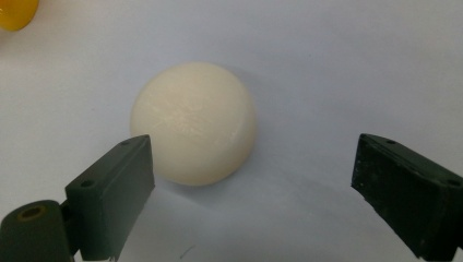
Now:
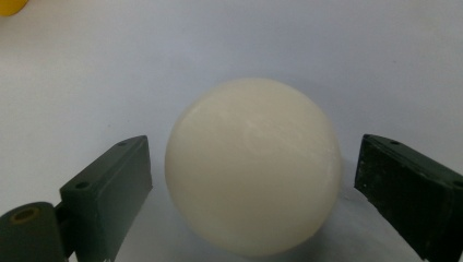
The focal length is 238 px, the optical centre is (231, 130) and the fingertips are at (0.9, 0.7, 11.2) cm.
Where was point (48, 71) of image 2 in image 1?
[45, 72]
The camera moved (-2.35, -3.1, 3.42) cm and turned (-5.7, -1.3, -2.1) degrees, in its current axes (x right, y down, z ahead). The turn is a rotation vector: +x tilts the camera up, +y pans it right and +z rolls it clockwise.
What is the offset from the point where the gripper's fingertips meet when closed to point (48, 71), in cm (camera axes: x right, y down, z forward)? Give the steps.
In image 1: (45, 72)
Lens distortion: small
Corrected for the turn = (45, 72) rotated by (5.7, 1.3, 2.1) degrees = (51, 41)
Parallax in y = 41 - 71 = -30 px
Pixels from centre = 41 - 130 = -89 px
Depth = (focal length * move down - pixels from centre * move ahead) / parallax = (238 * (-3.1) - (-89) * 3.42) / (-30) = (-737.8 - (-304.38)) / (-30) = -433.42 / (-30) = 14.4 cm
Right of the camera = (x - centre x) * depth / focal length = (48 - 231) * 14.4 / 238 = -11.1 cm
Down from the camera = (y - centre y) * depth / focal length = (71 - 130) * 14.4 / 238 = -3.6 cm
Offset = (right, down, depth) - fingertips = (-11.1, -3.6, 14.4) - (0.9, 0.7, 11.2) = (-12.0, -4.3, 3.2) cm
Would the fingertips close on that exact spot? no
